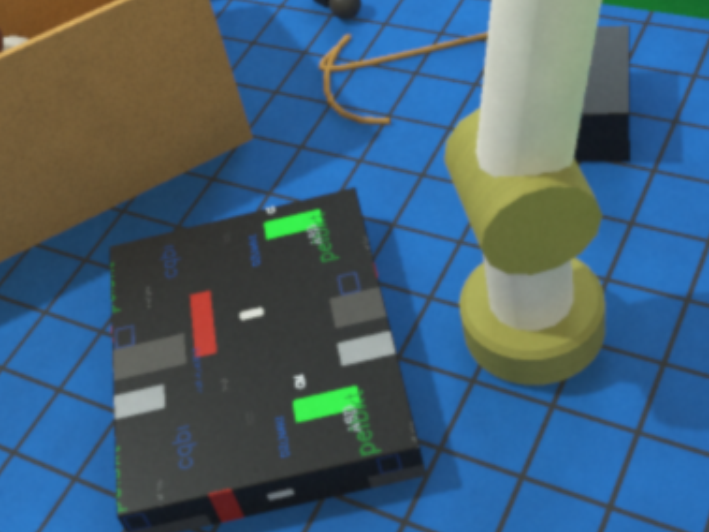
[request] How much extra distance from the camera does the point at x=290, y=141 have compared with the point at x=324, y=242? In centimeters, please.
[reply] 12 centimeters
[request] How much extra distance from the camera does the ball at x=345, y=2 have compared with the point at x=236, y=261? In centimeters, please.
[reply] 19 centimeters
[request] How much extra distance from the camera does the point at x=17, y=229 have compared with the point at x=326, y=441? In centimeters, please.
[reply] 18 centimeters
[request] please estimate depth for the point at x=369, y=293
In centimeters, please.
[reply] 78 centimeters
